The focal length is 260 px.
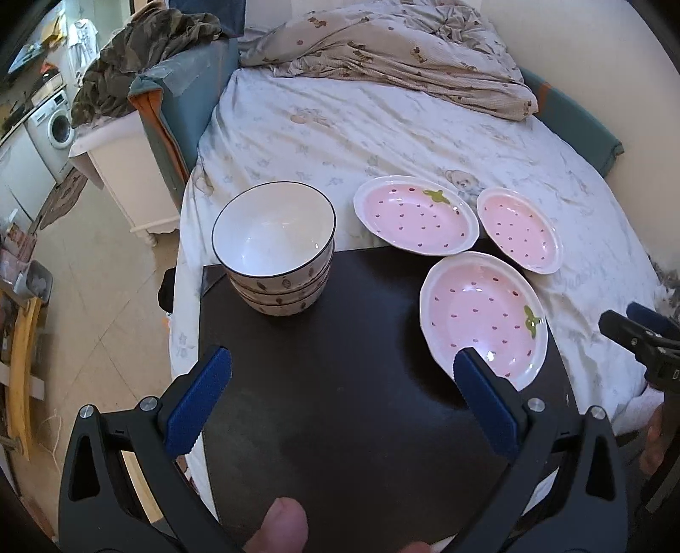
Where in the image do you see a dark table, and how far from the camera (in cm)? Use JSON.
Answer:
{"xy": [361, 404], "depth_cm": 24.9}

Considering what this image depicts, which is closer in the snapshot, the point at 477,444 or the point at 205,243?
the point at 477,444

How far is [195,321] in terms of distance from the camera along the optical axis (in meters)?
0.28

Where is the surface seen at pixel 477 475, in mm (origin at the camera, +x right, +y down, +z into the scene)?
(154, 230, 202)

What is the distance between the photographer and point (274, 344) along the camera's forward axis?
0.907 feet

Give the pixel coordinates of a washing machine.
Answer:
(55, 123)

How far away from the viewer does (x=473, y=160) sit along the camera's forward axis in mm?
496

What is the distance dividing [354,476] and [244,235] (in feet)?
0.88

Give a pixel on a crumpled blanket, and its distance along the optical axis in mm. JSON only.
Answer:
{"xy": [383, 55], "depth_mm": 726}

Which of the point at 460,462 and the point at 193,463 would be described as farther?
the point at 460,462

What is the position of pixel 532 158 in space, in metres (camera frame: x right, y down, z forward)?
(0.577, -0.350, 0.582)

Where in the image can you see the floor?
(85, 277)

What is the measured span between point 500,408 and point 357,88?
94.9 centimetres

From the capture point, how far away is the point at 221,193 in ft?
1.26

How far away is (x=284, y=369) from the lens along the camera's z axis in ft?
0.86

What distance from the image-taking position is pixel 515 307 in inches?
12.23

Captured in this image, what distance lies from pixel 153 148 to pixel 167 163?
0.05 meters

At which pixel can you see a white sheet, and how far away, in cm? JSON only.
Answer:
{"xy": [383, 128], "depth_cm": 54.4}

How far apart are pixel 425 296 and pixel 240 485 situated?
295 mm

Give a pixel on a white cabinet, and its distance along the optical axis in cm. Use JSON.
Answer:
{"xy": [128, 183], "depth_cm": 58.5}

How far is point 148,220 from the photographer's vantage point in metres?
0.75

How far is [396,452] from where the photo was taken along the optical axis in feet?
0.72
